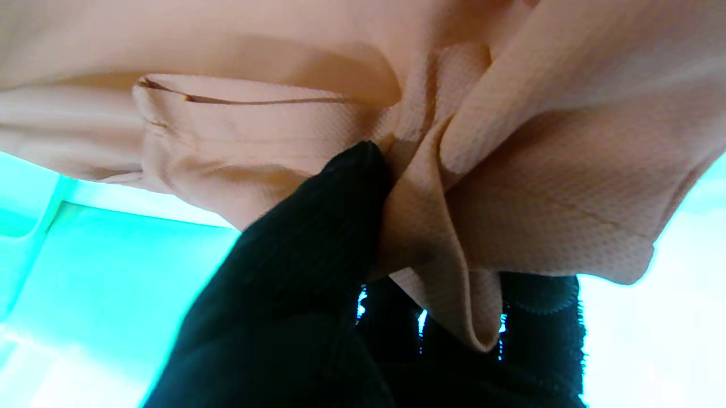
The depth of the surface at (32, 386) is 418mm.
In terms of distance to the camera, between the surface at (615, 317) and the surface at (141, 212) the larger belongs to the surface at (141, 212).
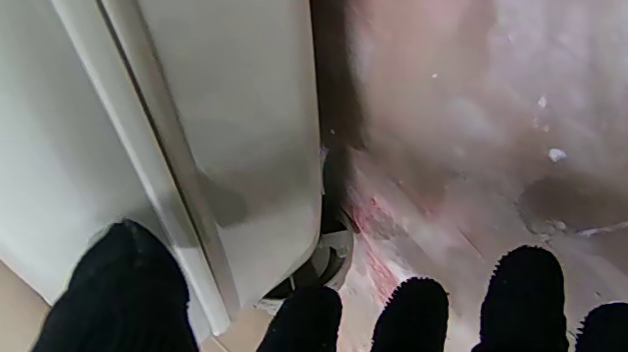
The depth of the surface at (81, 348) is 66mm.
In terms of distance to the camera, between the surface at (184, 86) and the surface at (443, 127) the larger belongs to the surface at (443, 127).
